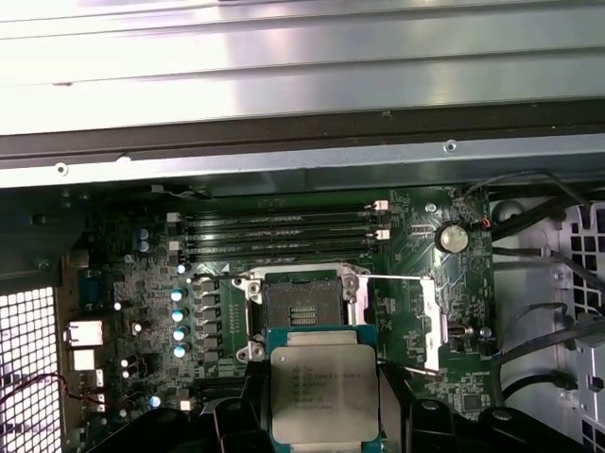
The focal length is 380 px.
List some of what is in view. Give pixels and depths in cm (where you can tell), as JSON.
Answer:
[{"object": "thin wire locking lever", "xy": [397, 277]}, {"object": "cpu cover", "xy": [433, 327], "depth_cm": 22.7}]

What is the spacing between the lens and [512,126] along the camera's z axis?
13.0cm

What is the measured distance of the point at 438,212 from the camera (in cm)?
27.8

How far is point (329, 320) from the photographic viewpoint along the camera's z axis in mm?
275

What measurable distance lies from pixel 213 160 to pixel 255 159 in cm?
1.5

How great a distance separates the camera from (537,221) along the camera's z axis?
0.283 meters

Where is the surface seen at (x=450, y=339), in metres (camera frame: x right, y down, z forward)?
(0.110, 0.080, 0.276)

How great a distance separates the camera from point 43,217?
200 mm

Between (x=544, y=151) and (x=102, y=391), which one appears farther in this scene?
(x=102, y=391)

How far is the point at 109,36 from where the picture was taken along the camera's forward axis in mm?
308

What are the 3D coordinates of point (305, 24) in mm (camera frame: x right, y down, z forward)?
(3, -170, 304)

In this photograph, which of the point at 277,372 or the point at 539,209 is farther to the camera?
the point at 539,209

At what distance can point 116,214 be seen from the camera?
281mm

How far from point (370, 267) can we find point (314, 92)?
149 millimetres

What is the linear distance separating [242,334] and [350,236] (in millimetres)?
109

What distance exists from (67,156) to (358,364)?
0.437 ft

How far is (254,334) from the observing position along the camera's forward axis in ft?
0.909

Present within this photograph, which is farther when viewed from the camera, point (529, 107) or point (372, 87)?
point (372, 87)
